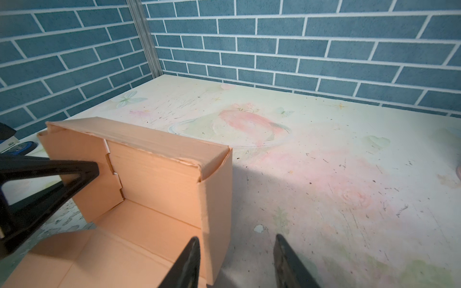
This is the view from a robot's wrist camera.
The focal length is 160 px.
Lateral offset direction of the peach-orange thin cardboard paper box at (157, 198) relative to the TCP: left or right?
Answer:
left
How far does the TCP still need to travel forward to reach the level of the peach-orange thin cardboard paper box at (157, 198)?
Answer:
86 millimetres
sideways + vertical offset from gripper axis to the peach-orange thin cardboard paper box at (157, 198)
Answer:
left 89 millimetres and down 46 millimetres
